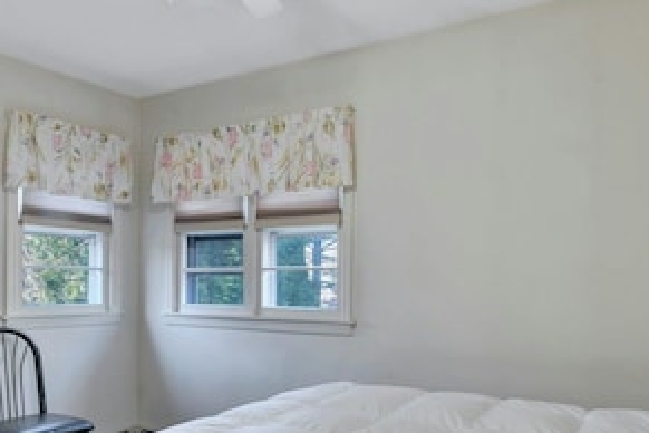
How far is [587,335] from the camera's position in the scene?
104 inches

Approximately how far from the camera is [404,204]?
322cm

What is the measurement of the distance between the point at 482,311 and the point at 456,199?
587 millimetres

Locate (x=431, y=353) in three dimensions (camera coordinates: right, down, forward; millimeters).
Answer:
(566, 733, 3034)

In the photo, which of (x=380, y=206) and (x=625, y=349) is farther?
(x=380, y=206)

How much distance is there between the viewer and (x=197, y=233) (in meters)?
4.07

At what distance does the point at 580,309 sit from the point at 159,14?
2.48 meters

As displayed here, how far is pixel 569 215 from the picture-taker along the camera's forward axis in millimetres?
2743

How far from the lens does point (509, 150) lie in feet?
9.61

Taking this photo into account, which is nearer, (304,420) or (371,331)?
(304,420)

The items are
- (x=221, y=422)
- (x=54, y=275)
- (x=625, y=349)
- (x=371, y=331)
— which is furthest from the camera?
(x=54, y=275)

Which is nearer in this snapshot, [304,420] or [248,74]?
[304,420]

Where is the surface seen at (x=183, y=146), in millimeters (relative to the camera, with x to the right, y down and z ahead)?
(-930, -441, 4064)

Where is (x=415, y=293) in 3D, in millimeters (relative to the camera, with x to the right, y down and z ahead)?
(494, 426, 3128)

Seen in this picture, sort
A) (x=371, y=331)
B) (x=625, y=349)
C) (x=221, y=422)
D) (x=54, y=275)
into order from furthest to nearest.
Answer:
(x=54, y=275) → (x=371, y=331) → (x=625, y=349) → (x=221, y=422)

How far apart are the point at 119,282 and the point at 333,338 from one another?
5.53ft

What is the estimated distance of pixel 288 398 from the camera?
2.18m

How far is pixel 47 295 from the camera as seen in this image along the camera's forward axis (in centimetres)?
378

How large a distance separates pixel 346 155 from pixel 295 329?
106cm

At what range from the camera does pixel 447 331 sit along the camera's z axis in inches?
118

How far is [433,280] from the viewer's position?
10.1 ft

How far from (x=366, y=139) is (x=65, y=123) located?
191 centimetres

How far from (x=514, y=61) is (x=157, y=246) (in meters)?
2.63
